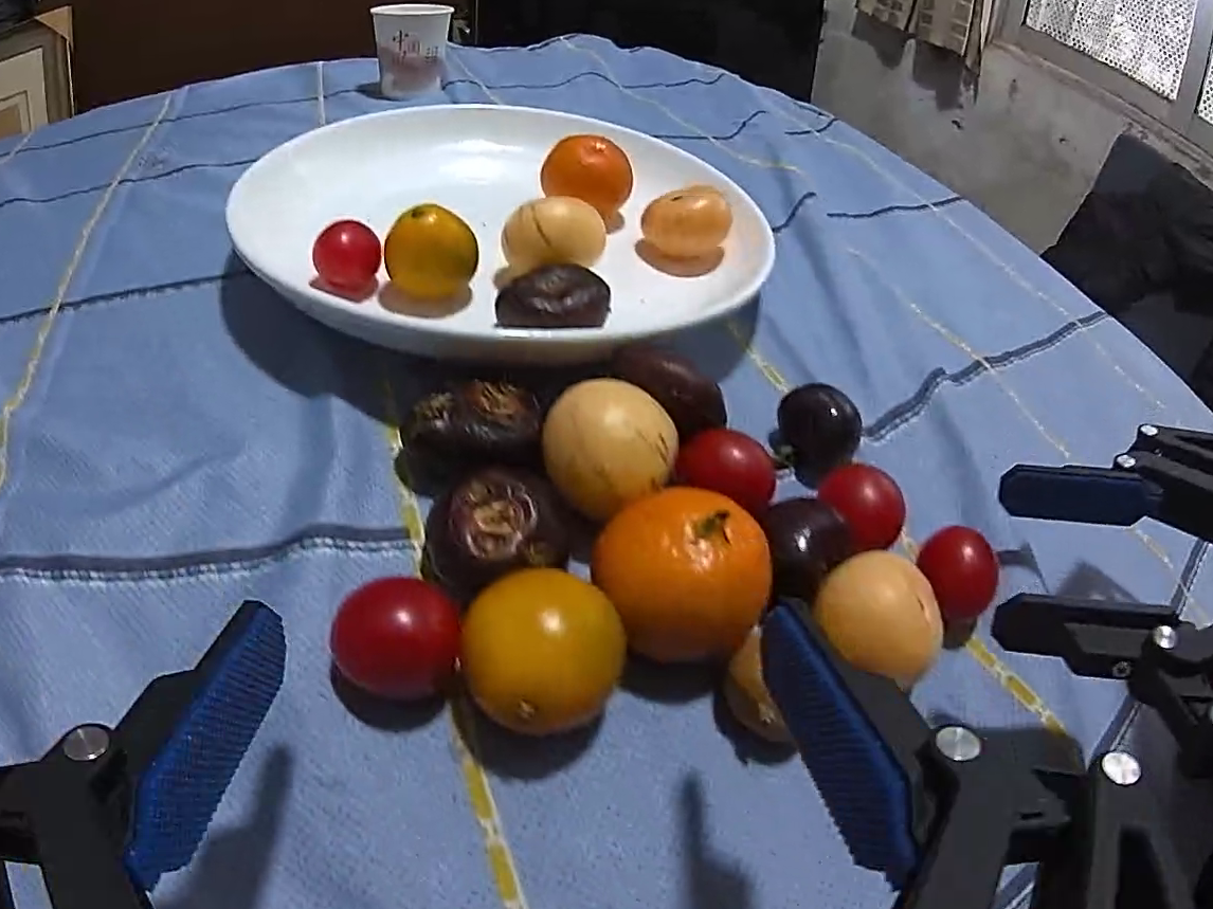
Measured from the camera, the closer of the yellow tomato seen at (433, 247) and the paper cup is the yellow tomato.
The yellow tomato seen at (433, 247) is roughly 37 mm across.
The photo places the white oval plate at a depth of 365 mm.
